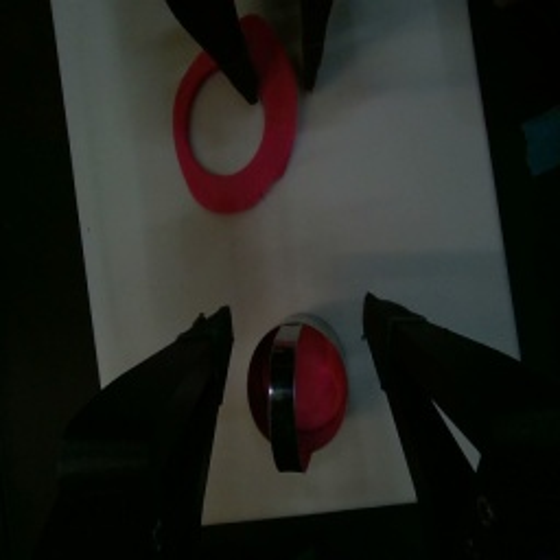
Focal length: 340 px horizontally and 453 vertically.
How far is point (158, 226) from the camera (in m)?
0.213
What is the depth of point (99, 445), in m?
0.071
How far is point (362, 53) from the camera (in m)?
0.187
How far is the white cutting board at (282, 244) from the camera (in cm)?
20.0
